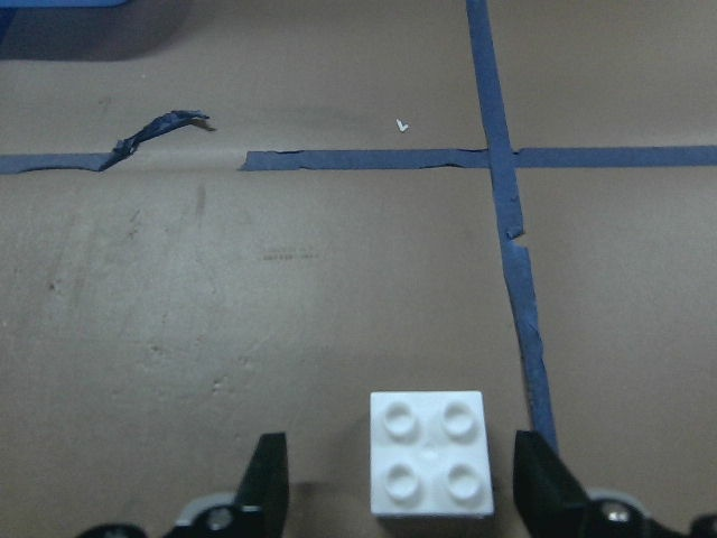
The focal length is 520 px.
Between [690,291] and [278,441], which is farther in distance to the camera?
[690,291]

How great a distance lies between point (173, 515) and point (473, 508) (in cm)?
8.9

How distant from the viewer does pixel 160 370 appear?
0.576 ft

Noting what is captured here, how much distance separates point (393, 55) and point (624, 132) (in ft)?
0.355

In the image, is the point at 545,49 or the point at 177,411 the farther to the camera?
the point at 545,49

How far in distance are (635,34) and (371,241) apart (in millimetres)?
169

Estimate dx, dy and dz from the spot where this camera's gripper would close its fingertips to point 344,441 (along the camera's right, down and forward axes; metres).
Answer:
(-0.017, -0.005, 0.003)

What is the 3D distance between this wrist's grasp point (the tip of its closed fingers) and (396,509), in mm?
25

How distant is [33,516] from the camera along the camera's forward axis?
0.510ft

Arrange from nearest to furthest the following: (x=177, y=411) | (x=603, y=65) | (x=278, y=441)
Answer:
(x=278, y=441) < (x=177, y=411) < (x=603, y=65)

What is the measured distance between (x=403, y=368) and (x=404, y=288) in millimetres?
29

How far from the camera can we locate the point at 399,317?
0.182 metres

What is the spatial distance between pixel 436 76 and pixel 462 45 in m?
0.025

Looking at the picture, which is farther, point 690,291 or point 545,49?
point 545,49

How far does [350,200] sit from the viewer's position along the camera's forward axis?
0.206 metres

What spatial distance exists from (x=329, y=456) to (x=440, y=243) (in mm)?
85

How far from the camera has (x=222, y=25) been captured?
25.8cm

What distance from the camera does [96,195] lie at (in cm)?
21.1

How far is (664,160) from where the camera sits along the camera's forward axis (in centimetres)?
21.0

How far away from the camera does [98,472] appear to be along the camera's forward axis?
16.1 centimetres

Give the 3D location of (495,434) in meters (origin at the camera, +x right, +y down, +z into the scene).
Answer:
(0.041, 0.053, 0.163)

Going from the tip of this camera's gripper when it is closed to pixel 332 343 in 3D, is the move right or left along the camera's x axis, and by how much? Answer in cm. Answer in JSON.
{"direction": "left", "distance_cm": 2.2}

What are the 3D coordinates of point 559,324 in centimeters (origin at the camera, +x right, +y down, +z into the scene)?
(6.7, 2.0, 17.9)

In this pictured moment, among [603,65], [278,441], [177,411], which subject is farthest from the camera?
[603,65]

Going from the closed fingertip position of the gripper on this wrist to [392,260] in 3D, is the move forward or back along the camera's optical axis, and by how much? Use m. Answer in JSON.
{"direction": "forward", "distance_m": 0.033}

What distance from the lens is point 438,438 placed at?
0.144 m

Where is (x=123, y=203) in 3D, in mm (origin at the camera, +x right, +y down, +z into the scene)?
(-97, -25, 209)
